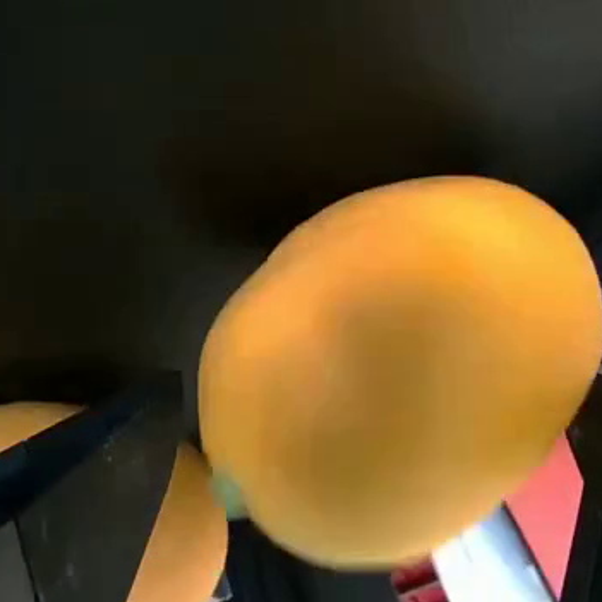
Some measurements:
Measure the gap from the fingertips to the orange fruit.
The gap between the jaw tips and the orange fruit is about 2.9 cm.
